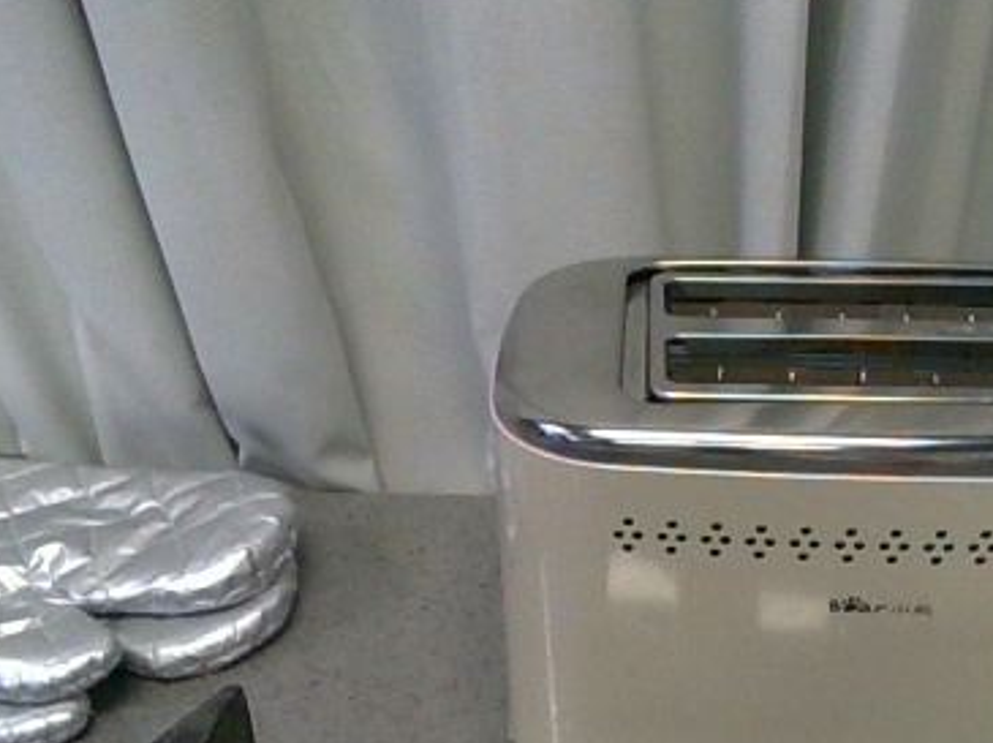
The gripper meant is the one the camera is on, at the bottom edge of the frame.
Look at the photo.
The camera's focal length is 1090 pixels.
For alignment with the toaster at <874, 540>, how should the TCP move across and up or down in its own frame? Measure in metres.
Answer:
You'd move 0.077 metres to the right and 0.110 metres down.
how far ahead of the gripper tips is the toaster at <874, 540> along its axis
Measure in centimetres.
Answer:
19.6 centimetres forward.
